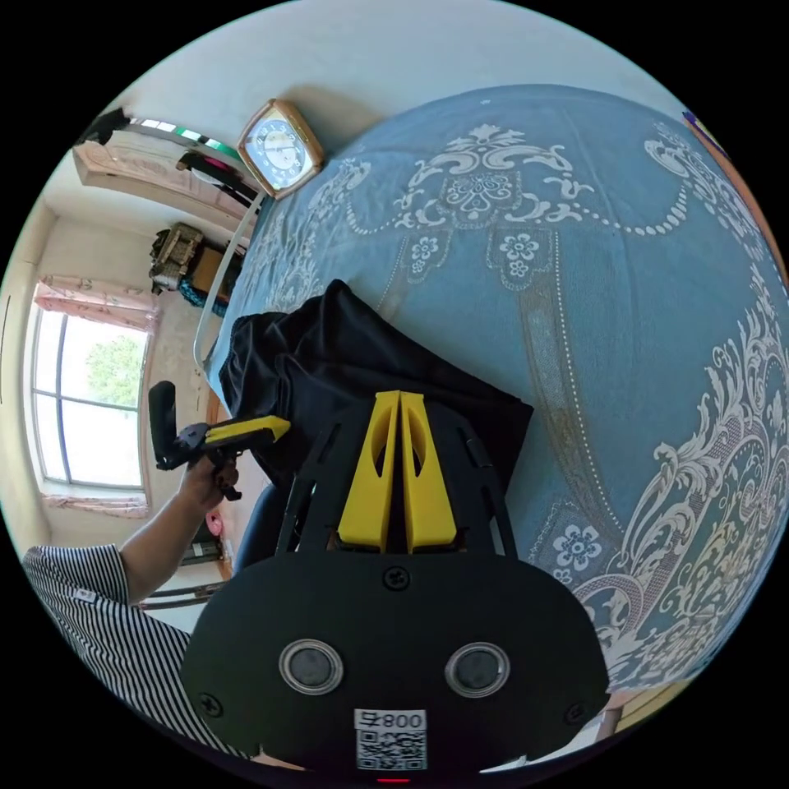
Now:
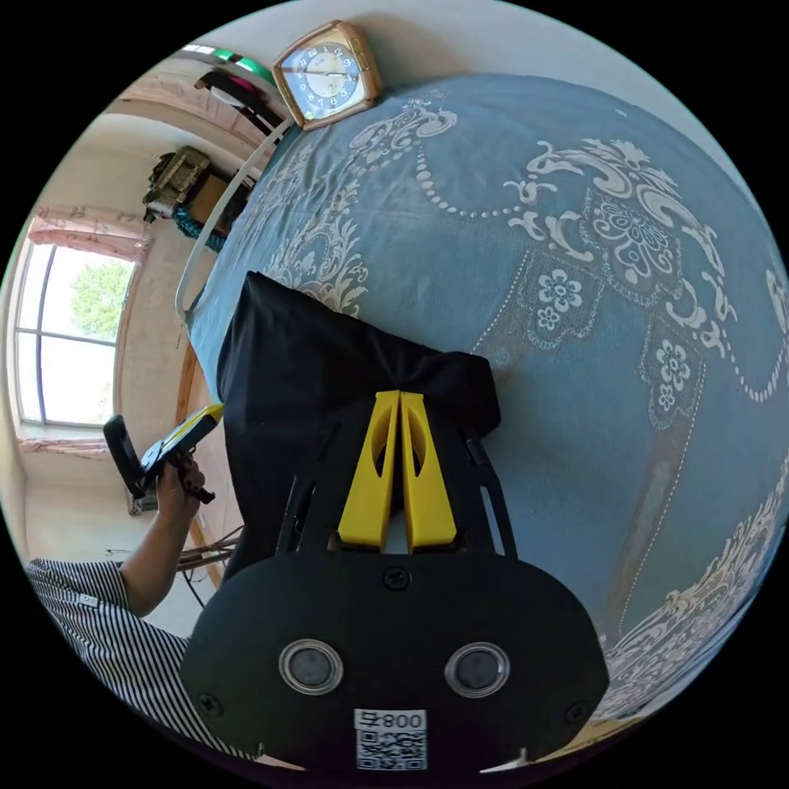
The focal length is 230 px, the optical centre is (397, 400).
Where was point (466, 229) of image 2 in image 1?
[373, 240]
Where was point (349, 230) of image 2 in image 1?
[312, 266]
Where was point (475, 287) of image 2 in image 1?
[378, 270]
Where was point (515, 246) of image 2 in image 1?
[398, 237]
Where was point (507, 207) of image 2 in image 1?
[394, 217]
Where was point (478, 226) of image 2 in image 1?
[379, 235]
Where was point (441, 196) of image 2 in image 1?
[360, 226]
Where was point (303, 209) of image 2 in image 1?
[283, 261]
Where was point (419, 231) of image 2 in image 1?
[349, 252]
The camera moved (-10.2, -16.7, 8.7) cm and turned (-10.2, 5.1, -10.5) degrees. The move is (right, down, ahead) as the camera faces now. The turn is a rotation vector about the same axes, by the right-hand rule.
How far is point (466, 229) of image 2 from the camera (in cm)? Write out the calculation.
Match in image 1: (373, 240)
Lens distortion: too large to triangulate
Depth by eye: about 23.4 cm
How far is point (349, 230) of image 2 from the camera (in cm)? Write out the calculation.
Match in image 1: (312, 266)
Lens distortion: too large to triangulate
Depth by eye: about 33.0 cm
